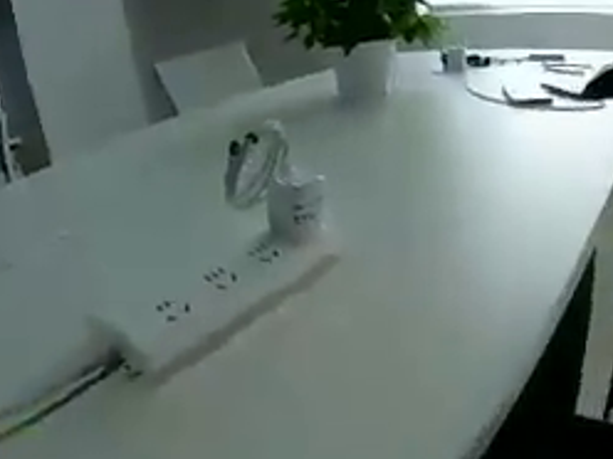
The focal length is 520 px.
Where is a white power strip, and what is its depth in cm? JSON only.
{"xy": [161, 334], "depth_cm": 33.8}
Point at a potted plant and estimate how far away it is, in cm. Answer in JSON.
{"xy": [359, 6], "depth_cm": 99.0}
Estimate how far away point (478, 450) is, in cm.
23.7
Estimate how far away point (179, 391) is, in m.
0.316
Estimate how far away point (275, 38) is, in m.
3.015
